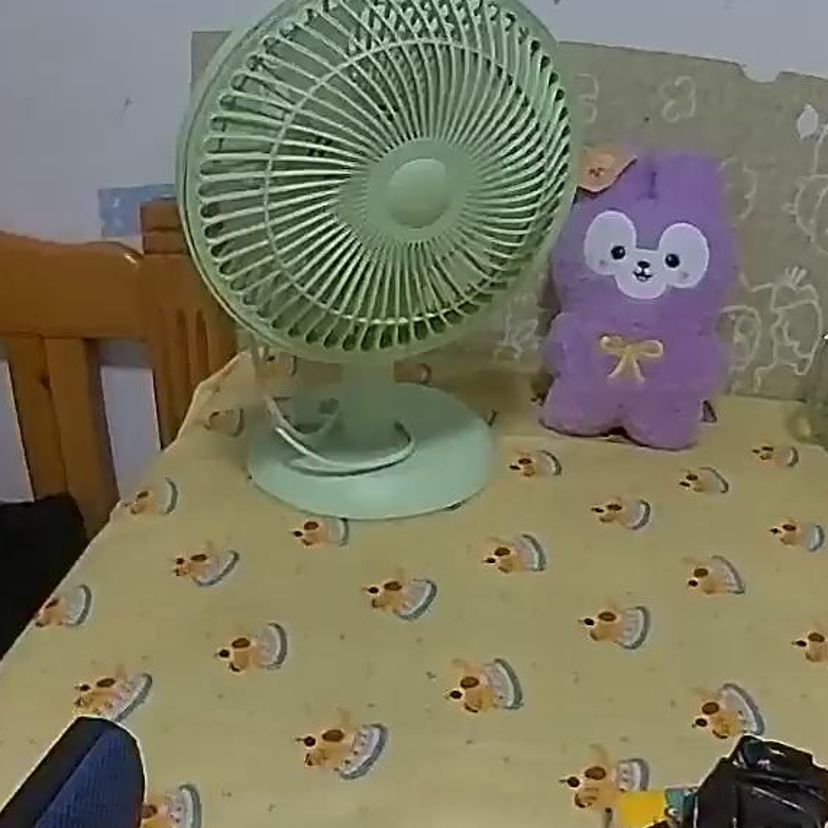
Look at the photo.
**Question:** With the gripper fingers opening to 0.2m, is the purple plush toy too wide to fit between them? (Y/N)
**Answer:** N

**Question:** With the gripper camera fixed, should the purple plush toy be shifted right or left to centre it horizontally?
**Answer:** Left

